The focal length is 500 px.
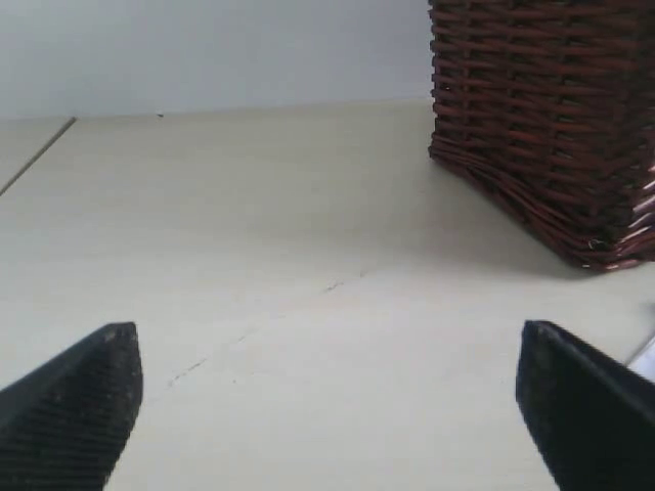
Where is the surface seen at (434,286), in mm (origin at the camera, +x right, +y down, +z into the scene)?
(81, 47, 373)

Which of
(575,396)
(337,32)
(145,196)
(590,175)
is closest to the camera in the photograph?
(575,396)

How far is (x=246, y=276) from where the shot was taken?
15.68 inches

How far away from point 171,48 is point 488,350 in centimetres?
51.6

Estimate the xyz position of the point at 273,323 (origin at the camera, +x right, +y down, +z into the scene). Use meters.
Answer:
(-0.037, 0.071, 0.356)

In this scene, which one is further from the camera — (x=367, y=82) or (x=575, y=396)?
(x=367, y=82)

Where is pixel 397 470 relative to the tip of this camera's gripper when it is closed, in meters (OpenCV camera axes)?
(0.036, 0.097, 0.146)

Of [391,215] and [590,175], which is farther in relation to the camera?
[391,215]

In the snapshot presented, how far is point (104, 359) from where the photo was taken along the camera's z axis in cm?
10.1

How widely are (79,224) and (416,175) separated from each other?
326mm

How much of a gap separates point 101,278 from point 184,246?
69 mm

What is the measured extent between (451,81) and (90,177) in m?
0.386

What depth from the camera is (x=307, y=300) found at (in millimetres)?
372

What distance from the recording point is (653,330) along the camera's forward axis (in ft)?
1.070

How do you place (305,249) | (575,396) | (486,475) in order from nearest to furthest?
(575,396) → (486,475) → (305,249)

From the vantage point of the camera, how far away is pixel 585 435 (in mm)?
93

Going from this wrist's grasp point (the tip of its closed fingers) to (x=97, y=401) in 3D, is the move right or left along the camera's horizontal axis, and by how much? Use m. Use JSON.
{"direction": "left", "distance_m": 0.046}

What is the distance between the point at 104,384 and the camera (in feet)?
0.334

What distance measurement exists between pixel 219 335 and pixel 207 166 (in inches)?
9.82

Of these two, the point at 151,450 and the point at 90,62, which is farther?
the point at 90,62

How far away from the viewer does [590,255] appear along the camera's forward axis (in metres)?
0.369

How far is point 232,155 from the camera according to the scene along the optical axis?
0.565m

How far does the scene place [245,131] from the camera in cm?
61.5

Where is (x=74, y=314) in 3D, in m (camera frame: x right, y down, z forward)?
(-0.187, 0.068, 0.378)

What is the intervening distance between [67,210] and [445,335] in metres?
0.379

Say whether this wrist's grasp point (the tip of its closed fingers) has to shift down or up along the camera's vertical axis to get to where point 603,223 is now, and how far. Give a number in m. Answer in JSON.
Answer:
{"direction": "up", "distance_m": 0.031}

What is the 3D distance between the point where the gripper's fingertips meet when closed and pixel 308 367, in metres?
0.212
